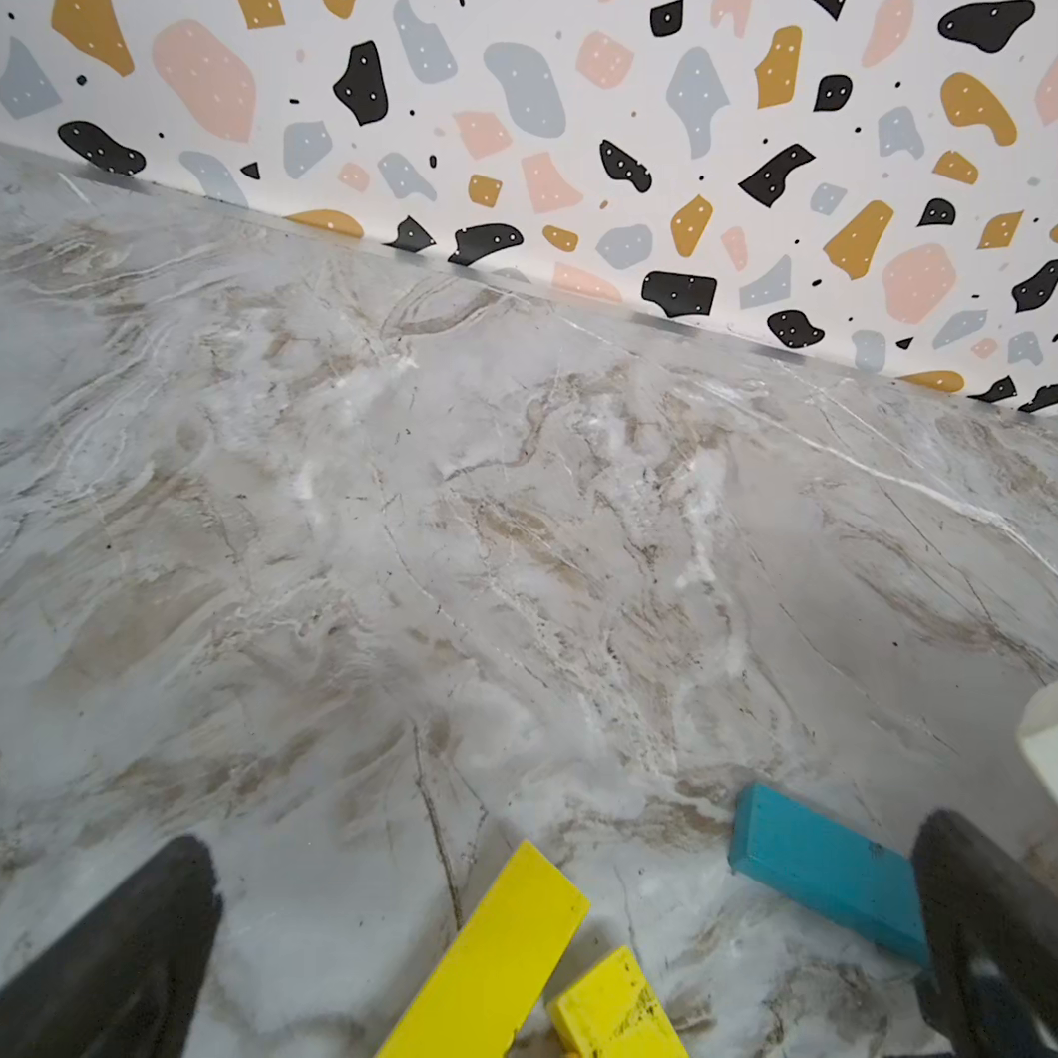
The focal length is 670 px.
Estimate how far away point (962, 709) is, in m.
0.338
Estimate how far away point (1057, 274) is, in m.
0.497
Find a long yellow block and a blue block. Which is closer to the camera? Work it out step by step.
Long yellow block: at (475, 1001), depth ≈ 20.3 cm
Blue block: at (814, 861), depth ≈ 25.5 cm
Depths: 20.3 < 25.5
Closer: long yellow block
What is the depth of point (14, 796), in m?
0.213
